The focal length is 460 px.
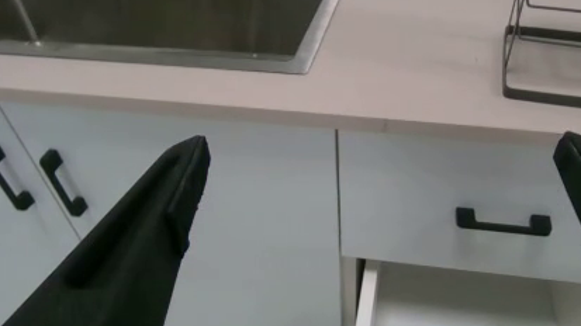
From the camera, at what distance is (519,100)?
0.437 meters

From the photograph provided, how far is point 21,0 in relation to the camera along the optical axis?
3.278 feet

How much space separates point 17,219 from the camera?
2.361 ft

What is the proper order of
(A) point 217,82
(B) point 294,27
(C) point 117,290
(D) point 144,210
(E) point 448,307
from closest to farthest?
(C) point 117,290 < (D) point 144,210 < (A) point 217,82 < (E) point 448,307 < (B) point 294,27

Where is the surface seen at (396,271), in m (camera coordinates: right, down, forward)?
(0.180, 0.187, 0.767)

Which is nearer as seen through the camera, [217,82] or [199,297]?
[217,82]

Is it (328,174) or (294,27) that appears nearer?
(328,174)

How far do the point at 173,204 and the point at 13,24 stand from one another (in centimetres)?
106.1

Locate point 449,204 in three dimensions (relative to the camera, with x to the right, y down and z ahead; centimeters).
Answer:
(17.8, 4.7, 49.8)

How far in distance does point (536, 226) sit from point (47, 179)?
606mm

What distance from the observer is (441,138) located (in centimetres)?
44.3

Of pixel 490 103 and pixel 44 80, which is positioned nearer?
pixel 490 103

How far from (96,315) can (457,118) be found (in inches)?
15.51

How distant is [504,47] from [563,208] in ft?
0.650

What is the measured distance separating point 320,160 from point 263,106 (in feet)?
0.291

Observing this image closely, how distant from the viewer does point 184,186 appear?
11.7cm

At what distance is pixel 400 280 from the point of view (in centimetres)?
75.6

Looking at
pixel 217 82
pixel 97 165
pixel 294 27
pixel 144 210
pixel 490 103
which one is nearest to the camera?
pixel 144 210

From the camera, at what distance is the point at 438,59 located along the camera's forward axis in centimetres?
51.0

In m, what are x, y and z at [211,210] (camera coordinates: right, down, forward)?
(-0.097, 0.060, 0.598)

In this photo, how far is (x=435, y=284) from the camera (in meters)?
0.745

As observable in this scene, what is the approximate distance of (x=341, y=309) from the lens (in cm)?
68.1

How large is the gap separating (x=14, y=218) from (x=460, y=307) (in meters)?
0.686
